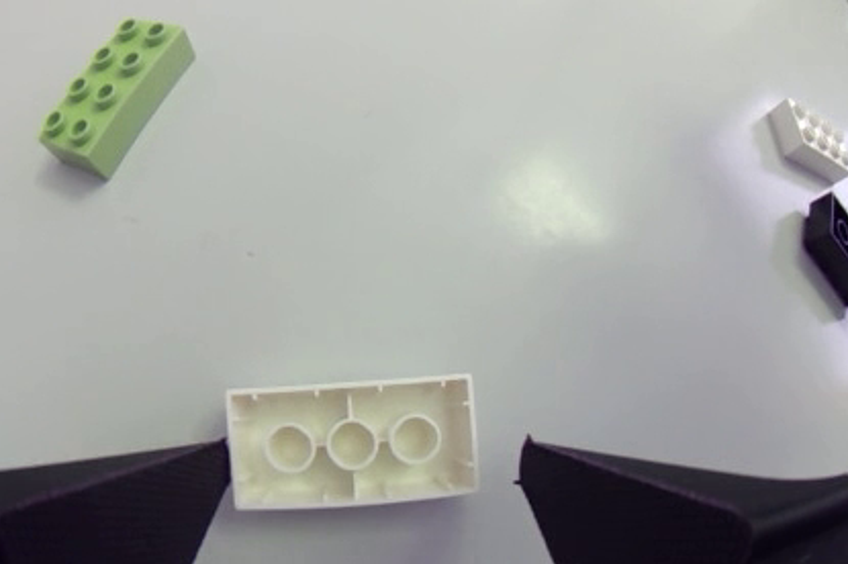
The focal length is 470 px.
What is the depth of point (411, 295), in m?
0.14
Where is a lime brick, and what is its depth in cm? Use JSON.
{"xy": [95, 123], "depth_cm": 13.0}
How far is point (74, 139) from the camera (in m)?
0.12
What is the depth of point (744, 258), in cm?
15.1
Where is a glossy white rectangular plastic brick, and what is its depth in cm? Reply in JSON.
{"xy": [366, 442], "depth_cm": 11.4}
